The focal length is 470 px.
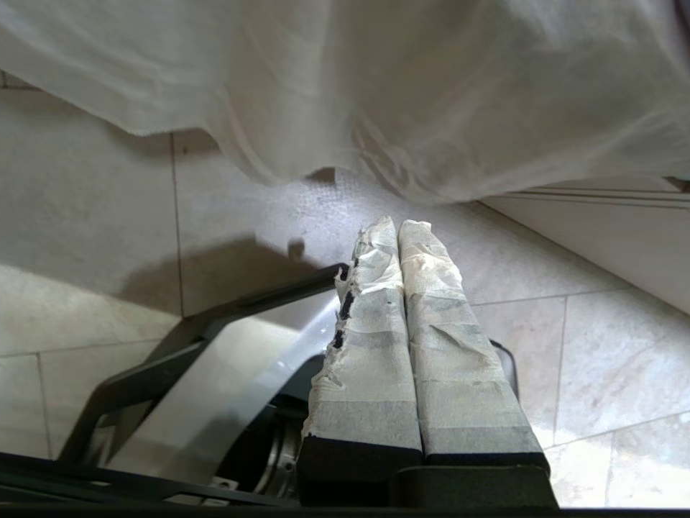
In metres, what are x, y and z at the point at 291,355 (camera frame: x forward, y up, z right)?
(0.478, -0.099, -0.054)

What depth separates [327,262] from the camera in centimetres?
74.0

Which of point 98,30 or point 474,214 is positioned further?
point 474,214

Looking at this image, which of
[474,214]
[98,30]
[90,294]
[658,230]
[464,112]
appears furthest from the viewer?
[474,214]

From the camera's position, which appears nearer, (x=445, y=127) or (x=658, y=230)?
(x=445, y=127)

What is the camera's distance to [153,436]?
17.86 inches

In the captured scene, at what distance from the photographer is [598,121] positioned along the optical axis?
0.317 metres

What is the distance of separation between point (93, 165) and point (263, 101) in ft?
1.179

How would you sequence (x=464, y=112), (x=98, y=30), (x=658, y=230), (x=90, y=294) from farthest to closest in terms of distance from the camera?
(x=90, y=294)
(x=658, y=230)
(x=464, y=112)
(x=98, y=30)

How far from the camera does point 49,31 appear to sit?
29.2 centimetres

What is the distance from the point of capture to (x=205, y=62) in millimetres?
332

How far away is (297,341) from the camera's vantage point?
0.479 meters

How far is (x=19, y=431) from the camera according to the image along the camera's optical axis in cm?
62.9

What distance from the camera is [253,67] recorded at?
337mm

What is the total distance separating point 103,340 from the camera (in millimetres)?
647

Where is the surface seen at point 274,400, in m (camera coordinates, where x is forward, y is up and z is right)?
(0.504, -0.153, -0.075)

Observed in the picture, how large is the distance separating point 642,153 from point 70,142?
627 millimetres

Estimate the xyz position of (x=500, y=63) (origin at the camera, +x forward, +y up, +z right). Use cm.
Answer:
(29.6, 12.5, 10.0)

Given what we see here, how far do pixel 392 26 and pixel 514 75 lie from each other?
0.280ft

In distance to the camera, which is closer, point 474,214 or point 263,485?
point 263,485

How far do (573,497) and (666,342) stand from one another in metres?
0.414

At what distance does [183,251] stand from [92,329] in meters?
0.159

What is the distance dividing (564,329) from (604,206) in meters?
0.495
